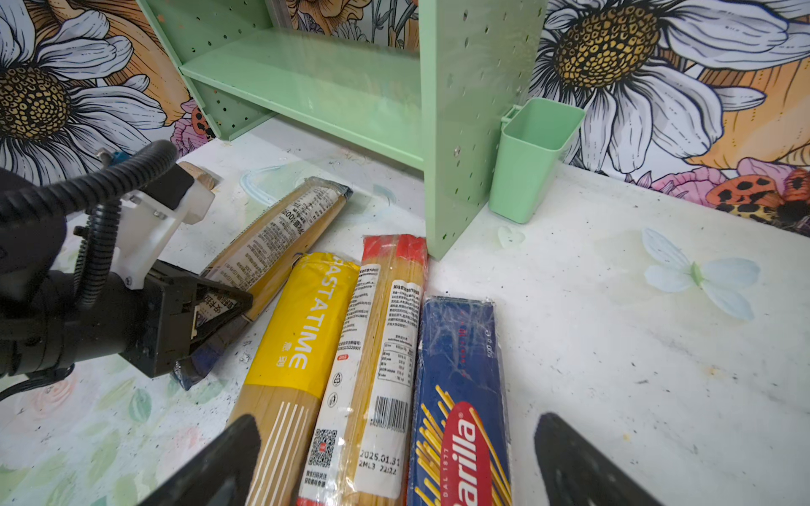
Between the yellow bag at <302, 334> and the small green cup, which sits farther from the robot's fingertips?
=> small green cup
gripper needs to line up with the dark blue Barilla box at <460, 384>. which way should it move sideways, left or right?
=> right
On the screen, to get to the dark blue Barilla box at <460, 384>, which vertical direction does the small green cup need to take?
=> down
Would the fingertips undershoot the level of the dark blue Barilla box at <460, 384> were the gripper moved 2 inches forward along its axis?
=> yep
